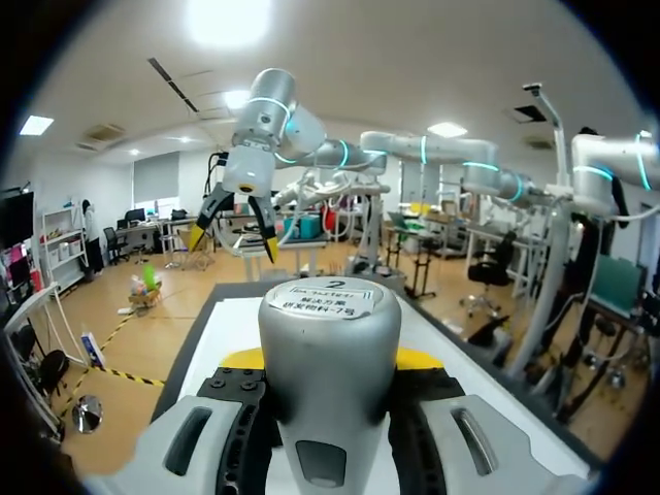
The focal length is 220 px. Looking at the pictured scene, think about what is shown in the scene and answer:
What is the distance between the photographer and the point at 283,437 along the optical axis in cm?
7.1

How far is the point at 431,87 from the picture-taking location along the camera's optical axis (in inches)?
77.67

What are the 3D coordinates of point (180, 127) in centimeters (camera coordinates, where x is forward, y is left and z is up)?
(273.2, 283.4, 235.0)

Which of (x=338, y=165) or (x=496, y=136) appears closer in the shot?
(x=338, y=165)

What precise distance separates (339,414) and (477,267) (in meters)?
2.313

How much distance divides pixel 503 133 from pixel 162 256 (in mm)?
7360

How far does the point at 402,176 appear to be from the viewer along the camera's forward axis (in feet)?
15.538

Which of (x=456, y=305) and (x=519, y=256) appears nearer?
(x=456, y=305)

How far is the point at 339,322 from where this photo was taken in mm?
61

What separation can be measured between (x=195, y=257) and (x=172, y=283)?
1.289 metres

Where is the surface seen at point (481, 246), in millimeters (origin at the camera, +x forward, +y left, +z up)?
(3472, -2746, 158)

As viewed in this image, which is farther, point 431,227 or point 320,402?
point 431,227

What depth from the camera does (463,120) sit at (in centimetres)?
270.6

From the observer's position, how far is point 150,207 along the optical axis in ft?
12.979

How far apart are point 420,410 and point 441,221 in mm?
4386

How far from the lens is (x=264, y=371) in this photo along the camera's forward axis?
7.7cm

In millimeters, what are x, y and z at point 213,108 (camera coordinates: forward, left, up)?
(2454, 1905, 2300)

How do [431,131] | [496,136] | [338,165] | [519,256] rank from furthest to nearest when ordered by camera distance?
[431,131]
[496,136]
[519,256]
[338,165]

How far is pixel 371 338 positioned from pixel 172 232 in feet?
17.319

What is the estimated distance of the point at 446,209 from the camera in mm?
3917

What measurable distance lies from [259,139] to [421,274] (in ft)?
10.150

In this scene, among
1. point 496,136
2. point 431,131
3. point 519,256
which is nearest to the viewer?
point 519,256

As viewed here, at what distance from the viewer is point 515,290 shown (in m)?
2.222
